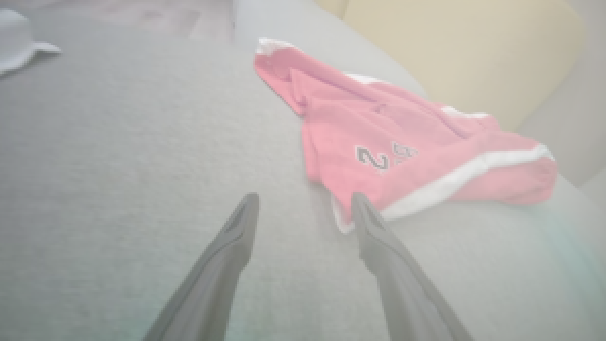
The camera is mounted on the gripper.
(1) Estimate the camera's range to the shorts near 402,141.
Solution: Approx. 0.208 m
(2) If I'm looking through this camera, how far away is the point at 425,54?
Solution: Approx. 0.781 m
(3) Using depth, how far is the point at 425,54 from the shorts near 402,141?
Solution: Approx. 0.773 m
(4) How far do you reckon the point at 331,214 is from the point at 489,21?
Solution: Approx. 0.797 m
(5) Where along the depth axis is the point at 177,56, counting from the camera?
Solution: Approx. 0.240 m
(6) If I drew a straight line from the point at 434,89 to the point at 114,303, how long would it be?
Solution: Approx. 0.889 m
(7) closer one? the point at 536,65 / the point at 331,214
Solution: The point at 331,214
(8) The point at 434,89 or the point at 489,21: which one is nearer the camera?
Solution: The point at 489,21
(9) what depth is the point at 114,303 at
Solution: Approx. 0.089 m
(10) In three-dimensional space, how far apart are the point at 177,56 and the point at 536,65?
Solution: Approx. 0.840 m
